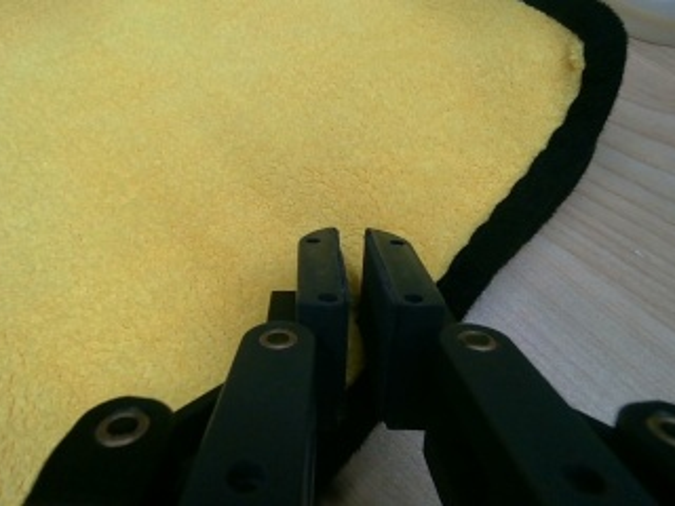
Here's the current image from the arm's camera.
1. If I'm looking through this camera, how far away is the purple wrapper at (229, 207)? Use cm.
Not in view
